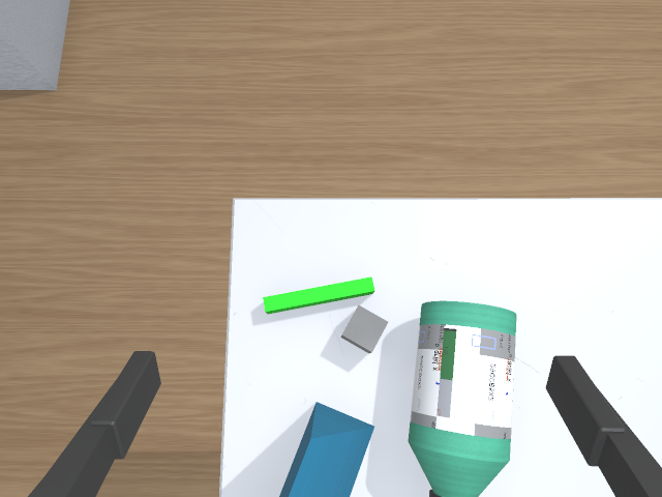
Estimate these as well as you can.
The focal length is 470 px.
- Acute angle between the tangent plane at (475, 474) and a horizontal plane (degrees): 37
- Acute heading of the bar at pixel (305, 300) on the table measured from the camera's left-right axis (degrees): 11
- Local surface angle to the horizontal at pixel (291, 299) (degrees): 0
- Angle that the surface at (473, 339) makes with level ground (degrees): 8
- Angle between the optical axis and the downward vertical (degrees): 14
